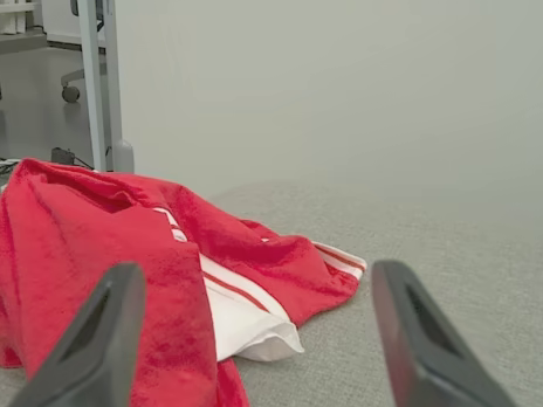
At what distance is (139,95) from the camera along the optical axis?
1058 millimetres

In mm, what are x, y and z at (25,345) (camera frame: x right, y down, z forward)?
(-114, 66, 263)

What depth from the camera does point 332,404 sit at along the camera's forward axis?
0.948 ft

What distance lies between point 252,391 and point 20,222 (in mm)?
145

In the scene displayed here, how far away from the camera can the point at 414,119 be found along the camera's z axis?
0.876m

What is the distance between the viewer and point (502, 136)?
0.832 m

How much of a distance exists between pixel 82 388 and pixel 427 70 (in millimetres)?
840

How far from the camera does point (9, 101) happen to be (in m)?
2.364

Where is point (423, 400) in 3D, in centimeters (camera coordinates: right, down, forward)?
(2.1, 2.7, 7.8)

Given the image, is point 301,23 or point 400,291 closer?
point 400,291

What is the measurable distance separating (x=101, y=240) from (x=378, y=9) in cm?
69.0

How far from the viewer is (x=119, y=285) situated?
0.305ft

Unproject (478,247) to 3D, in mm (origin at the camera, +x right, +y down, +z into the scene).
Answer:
(165, 35, 456)

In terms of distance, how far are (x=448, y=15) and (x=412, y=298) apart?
0.796 meters

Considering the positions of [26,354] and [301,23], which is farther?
[301,23]

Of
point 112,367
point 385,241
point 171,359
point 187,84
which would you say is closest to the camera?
point 112,367

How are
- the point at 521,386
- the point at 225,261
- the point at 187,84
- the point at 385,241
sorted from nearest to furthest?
1. the point at 521,386
2. the point at 225,261
3. the point at 385,241
4. the point at 187,84

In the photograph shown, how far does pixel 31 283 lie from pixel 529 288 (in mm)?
317

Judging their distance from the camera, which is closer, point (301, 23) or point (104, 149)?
point (301, 23)

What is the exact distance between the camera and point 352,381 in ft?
0.994

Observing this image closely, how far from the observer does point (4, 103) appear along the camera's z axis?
7.636 ft

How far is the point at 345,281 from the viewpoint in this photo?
1.234 feet

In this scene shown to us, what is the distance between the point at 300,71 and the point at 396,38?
158 millimetres
